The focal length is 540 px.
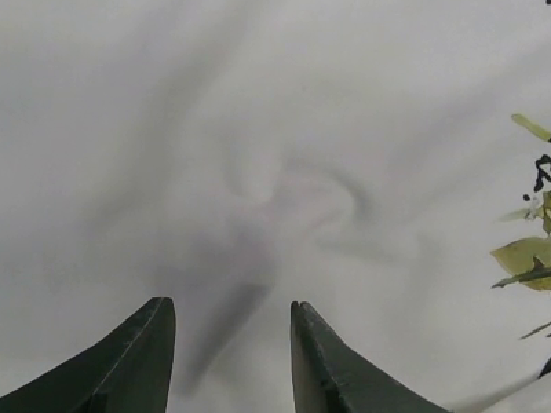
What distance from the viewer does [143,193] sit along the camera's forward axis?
15.9cm

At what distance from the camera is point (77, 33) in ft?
0.484

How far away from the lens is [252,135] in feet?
0.525

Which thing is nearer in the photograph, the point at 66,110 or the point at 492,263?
the point at 66,110

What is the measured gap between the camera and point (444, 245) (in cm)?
17.6

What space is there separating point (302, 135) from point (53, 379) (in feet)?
0.331

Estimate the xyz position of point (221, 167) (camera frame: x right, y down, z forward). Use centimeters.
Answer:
(-1.6, -1.2, 16.1)

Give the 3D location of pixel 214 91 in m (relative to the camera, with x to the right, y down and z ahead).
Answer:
(-0.018, -0.033, 0.156)

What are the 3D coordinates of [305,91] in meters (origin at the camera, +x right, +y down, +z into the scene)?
(0.009, -0.034, 0.160)

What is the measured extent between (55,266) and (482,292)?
0.138 m

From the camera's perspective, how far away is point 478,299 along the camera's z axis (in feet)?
0.595

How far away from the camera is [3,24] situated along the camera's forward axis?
0.145 m

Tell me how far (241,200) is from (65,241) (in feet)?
0.179

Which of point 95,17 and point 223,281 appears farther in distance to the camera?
point 223,281

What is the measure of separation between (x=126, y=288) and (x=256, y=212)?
0.047 meters

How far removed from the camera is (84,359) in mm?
96

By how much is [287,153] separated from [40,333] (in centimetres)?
9.5

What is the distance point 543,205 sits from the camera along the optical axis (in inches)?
6.96

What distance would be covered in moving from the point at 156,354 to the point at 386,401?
5.7cm

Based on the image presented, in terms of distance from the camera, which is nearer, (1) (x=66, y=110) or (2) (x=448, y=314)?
(1) (x=66, y=110)

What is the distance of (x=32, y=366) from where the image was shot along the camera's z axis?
0.544ft
